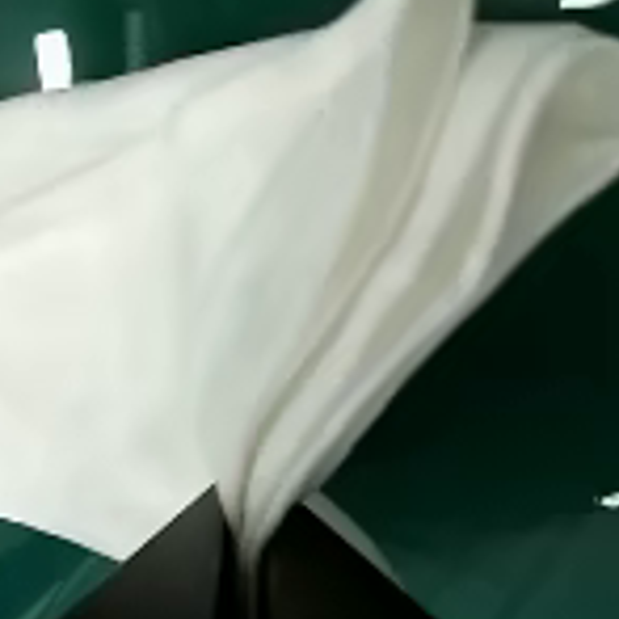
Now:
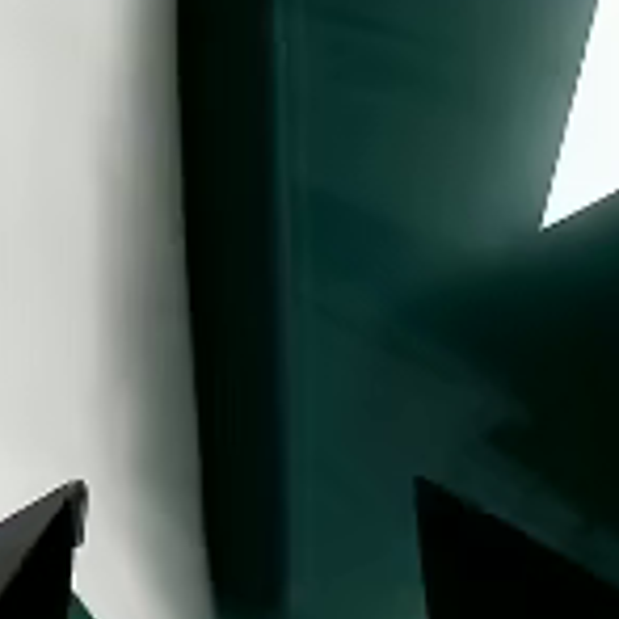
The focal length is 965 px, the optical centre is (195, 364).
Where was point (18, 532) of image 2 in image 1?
on the gripper
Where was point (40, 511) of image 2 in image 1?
on the gripper
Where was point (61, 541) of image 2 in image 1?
on the gripper
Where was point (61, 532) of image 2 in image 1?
on the gripper
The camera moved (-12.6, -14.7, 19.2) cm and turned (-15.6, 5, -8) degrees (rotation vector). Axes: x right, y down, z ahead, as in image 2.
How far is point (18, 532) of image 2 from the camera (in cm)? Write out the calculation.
Match in image 1: it moves with the camera, so can't triangulate
Estimated depth ≈ 14.1 cm
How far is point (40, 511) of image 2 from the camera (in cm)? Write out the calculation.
Match in image 1: it moves with the camera, so can't triangulate
Estimated depth ≈ 15.0 cm
